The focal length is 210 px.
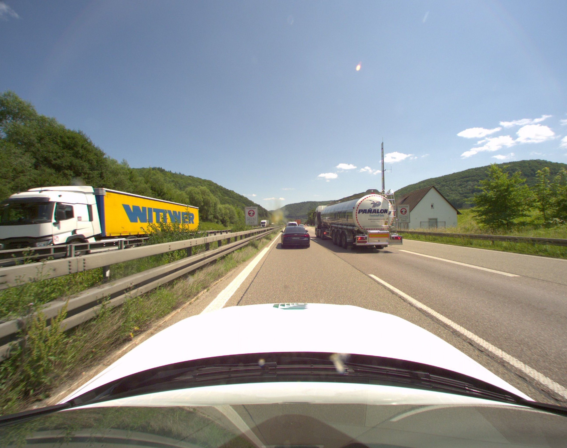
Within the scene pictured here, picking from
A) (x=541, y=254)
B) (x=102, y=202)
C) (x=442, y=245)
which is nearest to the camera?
(x=541, y=254)

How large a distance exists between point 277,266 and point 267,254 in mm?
3086

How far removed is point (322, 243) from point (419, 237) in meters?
9.13

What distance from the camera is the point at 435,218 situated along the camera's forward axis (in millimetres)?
31186

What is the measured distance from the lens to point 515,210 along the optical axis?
16.4 m

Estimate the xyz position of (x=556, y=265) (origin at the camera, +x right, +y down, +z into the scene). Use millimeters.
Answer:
(9097, 1441, 7170)

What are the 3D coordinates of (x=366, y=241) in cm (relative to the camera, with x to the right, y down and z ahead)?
(396, 93, 1063)

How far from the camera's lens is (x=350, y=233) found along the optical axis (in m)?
12.4

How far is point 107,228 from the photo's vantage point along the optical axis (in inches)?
509

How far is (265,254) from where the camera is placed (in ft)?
36.3

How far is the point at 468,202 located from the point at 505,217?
2.61 meters

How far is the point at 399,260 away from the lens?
8618 mm

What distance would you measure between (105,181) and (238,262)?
2933 cm

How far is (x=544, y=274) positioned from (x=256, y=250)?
35.4 ft

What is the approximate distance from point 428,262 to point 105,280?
9.59 m

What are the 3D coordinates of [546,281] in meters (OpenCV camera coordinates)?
(6.50, 1.45, 5.31)

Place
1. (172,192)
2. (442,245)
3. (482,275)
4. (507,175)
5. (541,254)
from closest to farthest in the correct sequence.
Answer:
(482,275)
(541,254)
(442,245)
(507,175)
(172,192)

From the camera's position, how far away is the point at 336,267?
7.37 metres

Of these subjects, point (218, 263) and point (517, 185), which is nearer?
point (218, 263)

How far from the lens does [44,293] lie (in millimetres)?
2512

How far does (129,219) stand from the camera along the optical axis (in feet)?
48.2

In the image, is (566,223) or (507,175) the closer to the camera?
(566,223)

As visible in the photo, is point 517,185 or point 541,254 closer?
point 541,254
